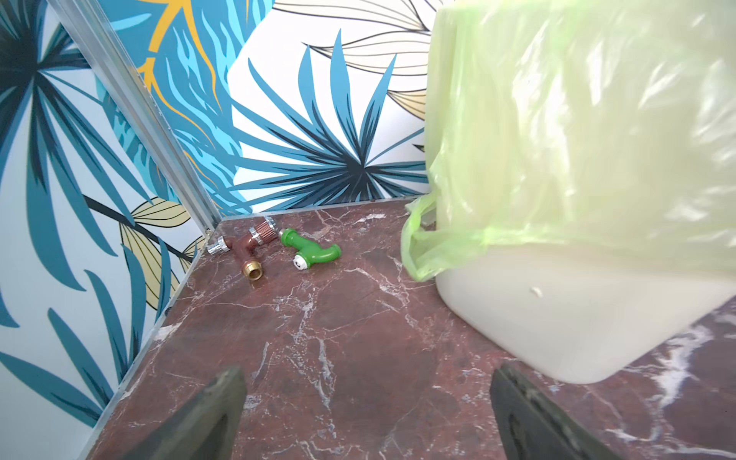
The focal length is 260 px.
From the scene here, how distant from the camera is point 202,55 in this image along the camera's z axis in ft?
1.167

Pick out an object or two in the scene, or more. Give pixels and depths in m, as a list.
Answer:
- bin [577,318]: 0.180 m

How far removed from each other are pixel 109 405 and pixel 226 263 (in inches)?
7.98

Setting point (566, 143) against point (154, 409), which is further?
point (154, 409)

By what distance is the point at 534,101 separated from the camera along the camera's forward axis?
0.104 meters

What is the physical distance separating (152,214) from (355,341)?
0.377m

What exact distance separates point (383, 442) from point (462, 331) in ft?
0.429

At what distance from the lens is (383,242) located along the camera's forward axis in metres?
0.402

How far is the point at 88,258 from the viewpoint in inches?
12.30

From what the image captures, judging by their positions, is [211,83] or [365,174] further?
[365,174]

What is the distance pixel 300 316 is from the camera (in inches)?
12.81

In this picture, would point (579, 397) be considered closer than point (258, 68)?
Yes

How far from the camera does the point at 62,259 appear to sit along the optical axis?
28.8cm

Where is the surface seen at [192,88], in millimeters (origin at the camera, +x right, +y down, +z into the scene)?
(-258, -195, 380)

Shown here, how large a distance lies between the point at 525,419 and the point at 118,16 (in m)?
0.537

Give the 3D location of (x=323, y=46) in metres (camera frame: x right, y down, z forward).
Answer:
(-0.060, -0.236, 0.355)

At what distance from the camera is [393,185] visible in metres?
0.494

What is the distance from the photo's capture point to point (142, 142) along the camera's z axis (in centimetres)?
39.8
